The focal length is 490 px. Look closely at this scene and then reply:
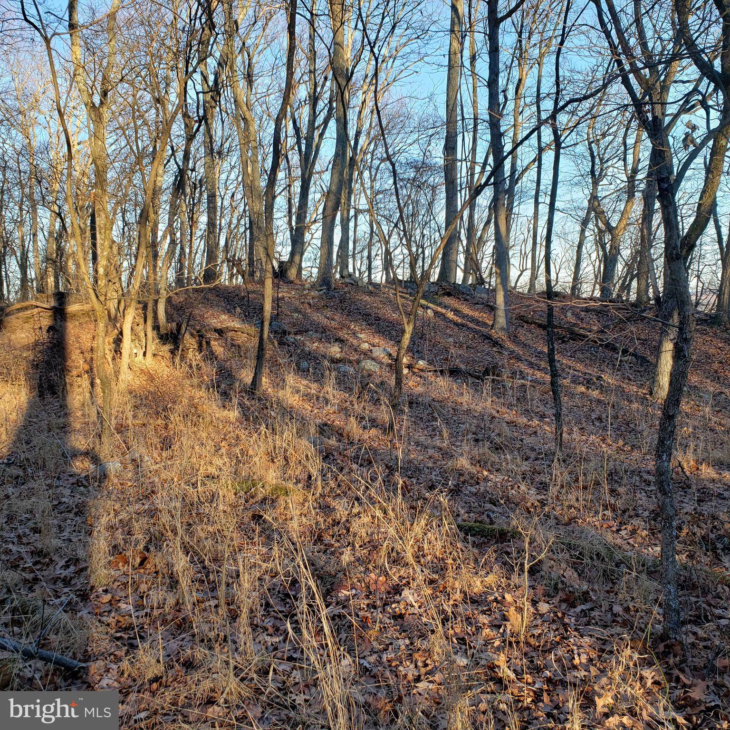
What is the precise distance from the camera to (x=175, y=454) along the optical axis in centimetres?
593

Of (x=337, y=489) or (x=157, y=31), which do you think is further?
(x=157, y=31)

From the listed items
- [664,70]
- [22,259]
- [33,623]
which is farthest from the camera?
[22,259]

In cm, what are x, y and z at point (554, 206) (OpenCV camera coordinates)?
(249, -207, 639)

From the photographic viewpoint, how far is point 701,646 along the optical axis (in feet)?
10.2

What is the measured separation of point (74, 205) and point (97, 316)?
119 centimetres

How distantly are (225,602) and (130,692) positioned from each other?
77cm

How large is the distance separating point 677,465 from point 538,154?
14.1ft

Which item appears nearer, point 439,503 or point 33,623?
point 33,623

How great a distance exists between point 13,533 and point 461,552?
3.89 m

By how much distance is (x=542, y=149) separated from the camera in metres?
5.82

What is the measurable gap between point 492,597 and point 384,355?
7739mm

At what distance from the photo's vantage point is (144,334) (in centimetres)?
974

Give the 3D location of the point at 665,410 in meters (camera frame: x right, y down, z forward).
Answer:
(2.03, 0.31, 3.29)

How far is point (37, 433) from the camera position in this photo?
21.3 ft

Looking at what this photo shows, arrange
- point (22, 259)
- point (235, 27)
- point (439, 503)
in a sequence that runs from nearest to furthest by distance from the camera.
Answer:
point (439, 503), point (235, 27), point (22, 259)

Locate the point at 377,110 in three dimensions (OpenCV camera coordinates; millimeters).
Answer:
(138, -2896, 5535)

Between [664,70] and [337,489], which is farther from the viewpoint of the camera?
[337,489]

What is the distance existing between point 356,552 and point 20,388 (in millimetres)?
7063

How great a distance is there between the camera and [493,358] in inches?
458

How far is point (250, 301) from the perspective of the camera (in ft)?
45.5

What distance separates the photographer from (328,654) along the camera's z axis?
3.10m

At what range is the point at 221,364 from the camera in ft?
32.0
